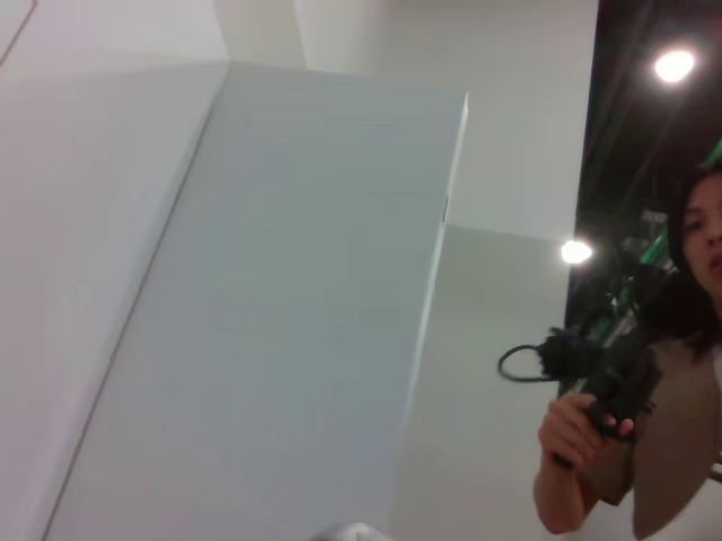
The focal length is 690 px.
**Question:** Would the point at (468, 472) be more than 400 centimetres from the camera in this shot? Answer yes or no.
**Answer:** No.

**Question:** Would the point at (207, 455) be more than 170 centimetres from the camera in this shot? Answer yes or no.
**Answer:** No.

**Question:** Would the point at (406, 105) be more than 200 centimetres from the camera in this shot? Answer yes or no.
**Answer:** No.

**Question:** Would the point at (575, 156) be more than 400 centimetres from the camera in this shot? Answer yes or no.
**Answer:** No.

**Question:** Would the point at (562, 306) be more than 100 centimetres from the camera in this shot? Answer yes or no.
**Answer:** Yes.

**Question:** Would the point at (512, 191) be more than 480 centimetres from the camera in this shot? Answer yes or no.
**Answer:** No.

